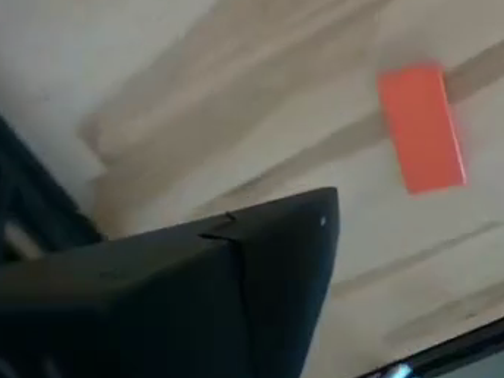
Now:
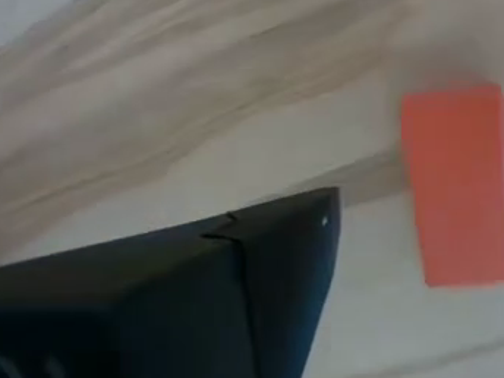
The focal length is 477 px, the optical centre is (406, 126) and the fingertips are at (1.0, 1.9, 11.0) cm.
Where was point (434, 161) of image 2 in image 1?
[401, 114]
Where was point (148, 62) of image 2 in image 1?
[223, 72]
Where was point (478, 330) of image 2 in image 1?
[449, 225]
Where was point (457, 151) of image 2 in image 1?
[415, 106]
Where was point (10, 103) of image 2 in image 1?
[142, 107]
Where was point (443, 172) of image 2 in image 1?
[407, 120]
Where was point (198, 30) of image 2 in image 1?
[251, 50]
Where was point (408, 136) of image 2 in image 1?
[384, 104]
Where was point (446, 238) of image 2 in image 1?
[414, 160]
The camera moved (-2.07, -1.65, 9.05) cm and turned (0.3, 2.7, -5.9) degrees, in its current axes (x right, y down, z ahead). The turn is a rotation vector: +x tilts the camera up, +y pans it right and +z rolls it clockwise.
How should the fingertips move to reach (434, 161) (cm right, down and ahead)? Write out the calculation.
In image 1: (401, 114)
Lens distortion: small
Without the rotation = (401, 114) rotated by (-0.3, -2.7, 5.9) degrees = (380, 115)
Shift in x = 380 - 434 = -54 px
Pixels from centre = 380 - 406 = -26 px
Depth = (focal length * move right - pixels from centre * move ahead) / shift = (477 * (-2.07) - (-26) * 9.05) / (-54) = (-987.39 - (-235.3)) / (-54) = -752.09 / (-54) = 13.9 cm
Right of the camera = (x - centre x) * depth / focal length = (434 - 406) * 13.9 / 477 = 0.8 cm
Down from the camera = (y - centre y) * depth / focal length = (161 - 126) * 13.9 / 477 = 1.0 cm
Offset = (right, down, depth) - fingertips = (0.8, 1.0, 13.9) - (1.0, 1.9, 11.0) = (-0.2, -0.9, 2.9) cm
Between the fingers? no
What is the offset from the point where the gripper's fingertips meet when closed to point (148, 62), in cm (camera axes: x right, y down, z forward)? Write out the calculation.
In image 1: (223, 72)
Lens distortion: small
Without the rotation = (223, 72) rotated by (-0.3, -2.7, 5.9) degrees = (203, 53)
Shift in x = 203 - 148 = 55 px
Pixels from centre = 203 - 406 = -203 px
Depth = (focal length * move right - pixels from centre * move ahead) / shift = (477 * (-2.07) - (-203) * 9.05) / 55 = (-987.39 - (-1837.15)) / 55 = 849.76 / 55 = 15.5 cm
Right of the camera = (x - centre x) * depth / focal length = (148 - 406) * 15.5 / 477 = -8.4 cm
Down from the camera = (y - centre y) * depth / focal length = (62 - 126) * 15.5 / 477 = -2.1 cm
Offset = (right, down, depth) - fingertips = (-8.4, -2.1, 15.5) - (1.0, 1.9, 11.0) = (-9.4, -4.0, 4.5) cm
Between the fingers? no
